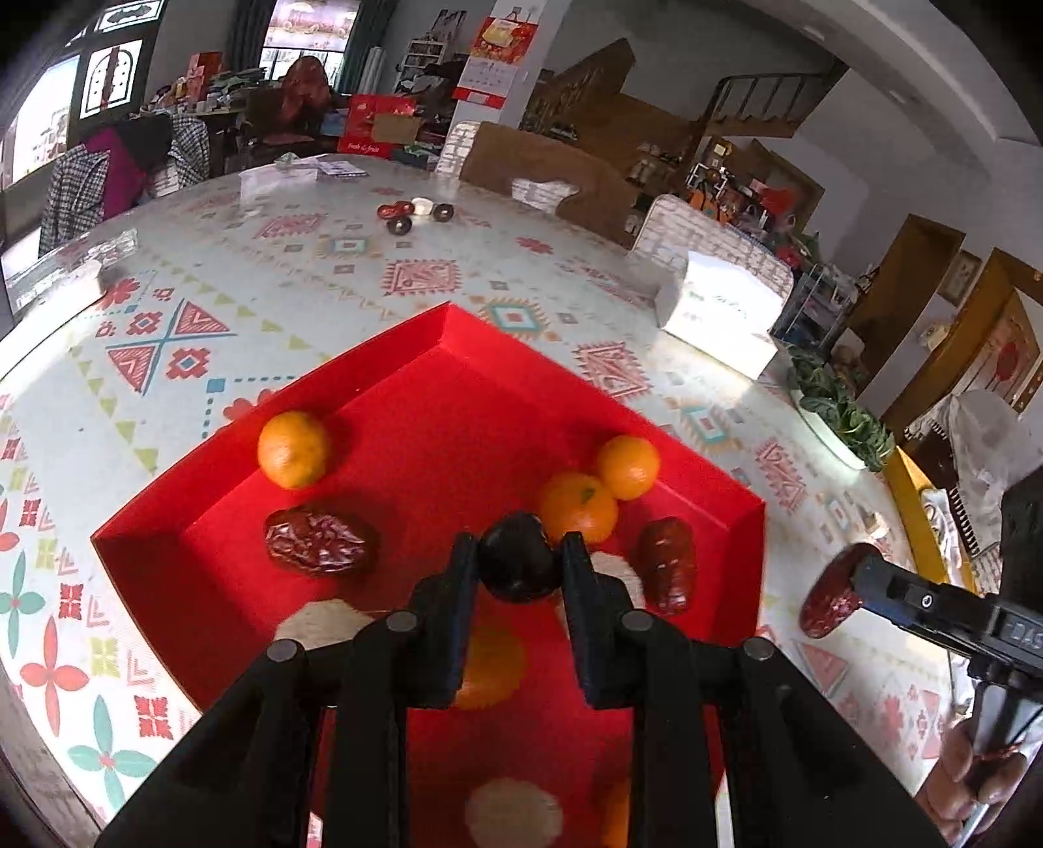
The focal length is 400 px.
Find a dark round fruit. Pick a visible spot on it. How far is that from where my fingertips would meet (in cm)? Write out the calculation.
Where the fingertips would meet: pixel (519, 544), depth ≈ 13.1 cm
Dark round fruit: pixel (519, 566), depth ≈ 10.9 cm
Forward = object depth - fingertip depth = 10.9 - 13.1 = -2.2 cm
Right of the fingertips ≈ 0.0 cm
Down from the fingertips ≈ 0.1 cm
Straight-line distance = √(forward² + right² + down²) = √((-2.2)² + 0.0² + 0.1²) = 2.2 cm
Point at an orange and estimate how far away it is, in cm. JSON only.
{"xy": [291, 443], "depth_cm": 13.9}
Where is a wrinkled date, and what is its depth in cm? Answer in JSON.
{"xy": [309, 540], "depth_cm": 12.3}
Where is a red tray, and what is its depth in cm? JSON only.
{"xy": [450, 422], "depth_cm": 21.4}
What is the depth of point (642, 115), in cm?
280.3
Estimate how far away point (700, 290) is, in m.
0.383
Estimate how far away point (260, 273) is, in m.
0.260
